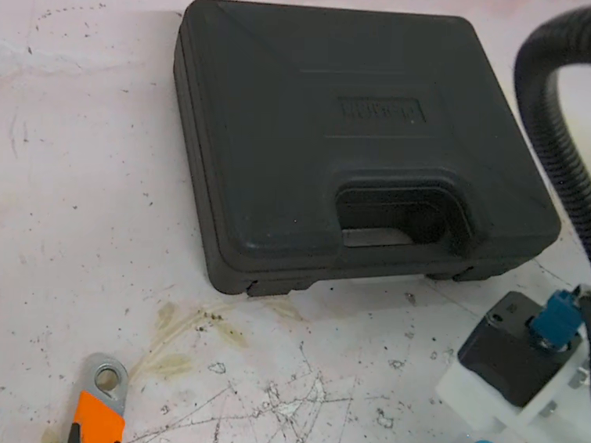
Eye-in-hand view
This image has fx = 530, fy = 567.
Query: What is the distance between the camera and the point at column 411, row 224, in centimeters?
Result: 40.1cm
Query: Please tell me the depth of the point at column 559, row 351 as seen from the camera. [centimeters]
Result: 21.8cm
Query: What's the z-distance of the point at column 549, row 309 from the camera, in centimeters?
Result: 22.0cm
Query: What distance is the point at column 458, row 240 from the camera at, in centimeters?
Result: 36.9cm
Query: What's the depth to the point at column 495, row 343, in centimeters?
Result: 22.4cm
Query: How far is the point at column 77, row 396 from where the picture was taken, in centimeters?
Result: 27.4cm
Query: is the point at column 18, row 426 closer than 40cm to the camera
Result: yes
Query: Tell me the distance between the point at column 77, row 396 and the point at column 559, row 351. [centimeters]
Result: 23.2cm
